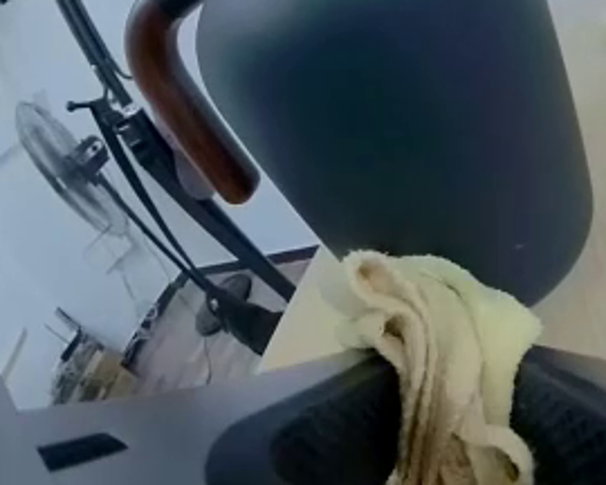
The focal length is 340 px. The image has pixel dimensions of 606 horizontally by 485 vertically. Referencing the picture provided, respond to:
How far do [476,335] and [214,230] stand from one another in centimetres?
82.4

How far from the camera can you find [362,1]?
2.71 inches

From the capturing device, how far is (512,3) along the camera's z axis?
6.6cm

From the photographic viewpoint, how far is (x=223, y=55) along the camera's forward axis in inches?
3.79

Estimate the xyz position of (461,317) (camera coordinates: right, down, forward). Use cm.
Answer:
(4.4, 2.4, 9.3)

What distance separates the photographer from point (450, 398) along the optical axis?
9.2 cm

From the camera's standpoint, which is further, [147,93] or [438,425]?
[147,93]

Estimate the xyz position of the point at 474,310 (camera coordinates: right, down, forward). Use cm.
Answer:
(4.8, 2.2, 9.3)

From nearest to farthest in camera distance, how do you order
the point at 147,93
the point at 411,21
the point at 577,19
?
the point at 411,21 → the point at 147,93 → the point at 577,19

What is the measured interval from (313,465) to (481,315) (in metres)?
0.060

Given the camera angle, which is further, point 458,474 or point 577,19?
point 577,19

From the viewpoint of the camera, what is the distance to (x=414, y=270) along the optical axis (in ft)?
0.326

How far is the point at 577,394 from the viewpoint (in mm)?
61

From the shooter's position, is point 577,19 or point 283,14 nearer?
point 283,14

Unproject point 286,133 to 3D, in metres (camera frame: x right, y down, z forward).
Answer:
(-0.006, -0.032, 0.103)

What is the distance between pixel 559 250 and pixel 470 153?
63 millimetres

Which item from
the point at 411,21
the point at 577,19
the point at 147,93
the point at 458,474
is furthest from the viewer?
the point at 577,19

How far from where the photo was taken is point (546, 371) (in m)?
0.075

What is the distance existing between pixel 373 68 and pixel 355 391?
8.2 cm

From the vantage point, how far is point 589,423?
5.5cm

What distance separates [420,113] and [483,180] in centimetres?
3.0

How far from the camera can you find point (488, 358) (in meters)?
0.090

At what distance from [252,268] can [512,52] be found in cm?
89.1
